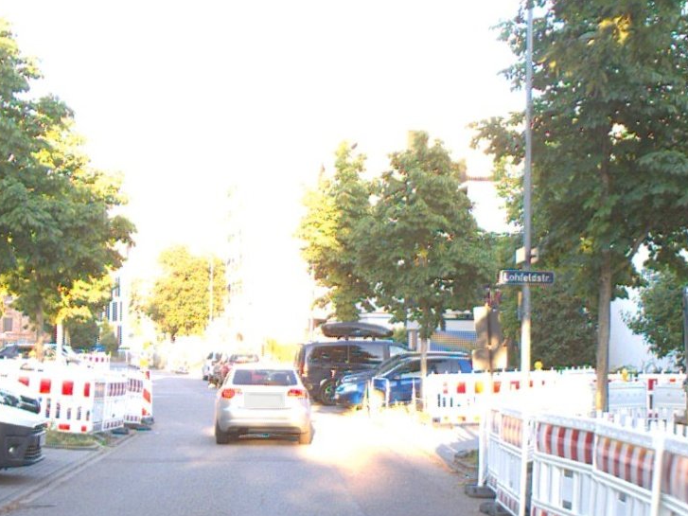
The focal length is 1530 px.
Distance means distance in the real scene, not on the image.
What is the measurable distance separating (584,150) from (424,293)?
1573cm

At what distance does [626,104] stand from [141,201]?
774 inches

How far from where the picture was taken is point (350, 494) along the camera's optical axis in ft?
56.7

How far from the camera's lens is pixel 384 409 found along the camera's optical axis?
40147mm

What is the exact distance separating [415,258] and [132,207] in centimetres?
761

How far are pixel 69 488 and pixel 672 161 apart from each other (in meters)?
9.54

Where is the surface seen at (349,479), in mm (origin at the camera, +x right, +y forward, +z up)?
(74, 19584, -2726)

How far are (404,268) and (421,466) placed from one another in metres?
19.5

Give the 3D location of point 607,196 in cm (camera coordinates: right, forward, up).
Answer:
(396, 2325, 88)

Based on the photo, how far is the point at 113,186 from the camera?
39009 mm

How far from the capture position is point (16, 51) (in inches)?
1017

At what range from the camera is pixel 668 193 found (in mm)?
22170

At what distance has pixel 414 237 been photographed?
40.0 metres

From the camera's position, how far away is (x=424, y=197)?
39.7 m

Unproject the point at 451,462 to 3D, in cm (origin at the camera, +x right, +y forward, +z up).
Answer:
(166, 2352, -301)

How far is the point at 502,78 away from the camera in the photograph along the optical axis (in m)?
24.2

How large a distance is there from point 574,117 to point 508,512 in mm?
9191

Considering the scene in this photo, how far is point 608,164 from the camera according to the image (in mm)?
23341
